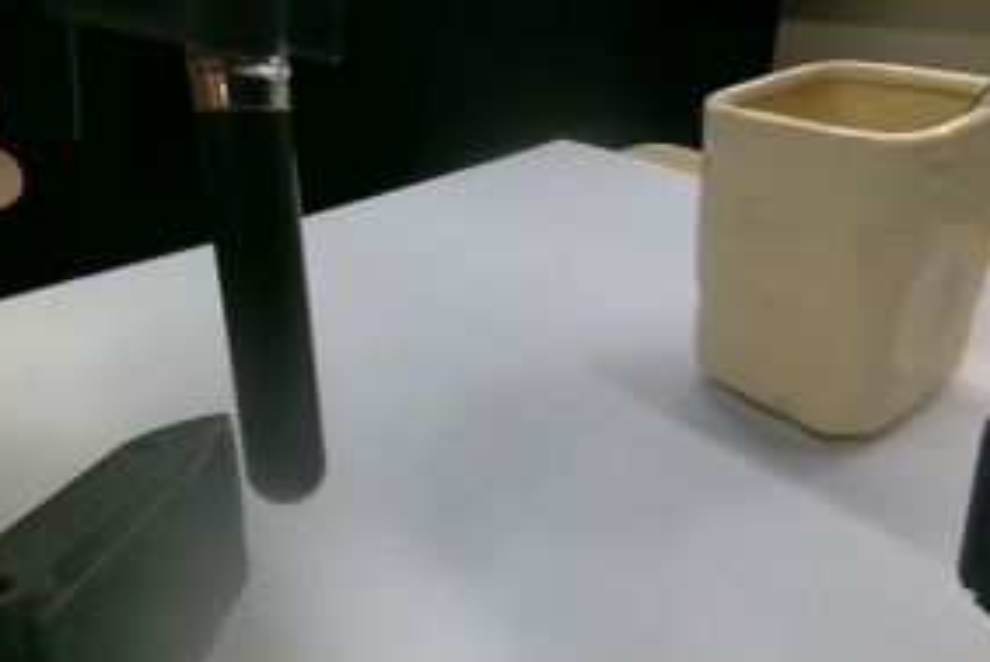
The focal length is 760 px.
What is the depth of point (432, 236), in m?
0.46
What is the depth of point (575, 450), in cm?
27.4
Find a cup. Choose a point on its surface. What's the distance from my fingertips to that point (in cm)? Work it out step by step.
Where the fingertips would meet: pixel (594, 435), depth ≈ 11.2 cm
Cup: pixel (858, 173), depth ≈ 21.1 cm
Ahead = object depth - fingertip depth = 21.1 - 11.2 = 9.9 cm
Right of the fingertips ≈ 8.2 cm
Down from the fingertips ≈ -6.7 cm
Total distance = sqrt(ahead^2 + right^2 + down^2) = sqrt(9.9^2 + 8.2^2 + (-6.7)^2) = 14.5 cm
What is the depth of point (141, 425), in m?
0.31
